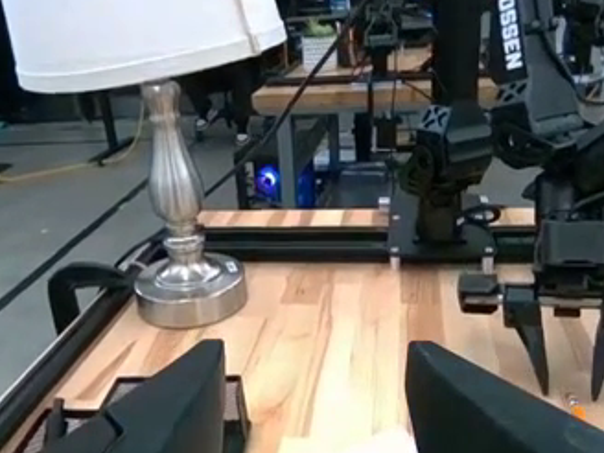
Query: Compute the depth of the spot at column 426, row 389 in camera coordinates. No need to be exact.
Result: 9 centimetres
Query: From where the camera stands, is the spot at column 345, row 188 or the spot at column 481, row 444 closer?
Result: the spot at column 481, row 444
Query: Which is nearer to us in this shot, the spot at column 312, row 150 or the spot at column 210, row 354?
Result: the spot at column 210, row 354
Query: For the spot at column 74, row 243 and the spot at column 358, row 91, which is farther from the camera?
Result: the spot at column 74, row 243
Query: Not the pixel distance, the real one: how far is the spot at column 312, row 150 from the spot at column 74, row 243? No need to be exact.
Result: 147 centimetres
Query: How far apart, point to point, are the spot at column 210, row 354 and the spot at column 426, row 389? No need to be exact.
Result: 3 centimetres
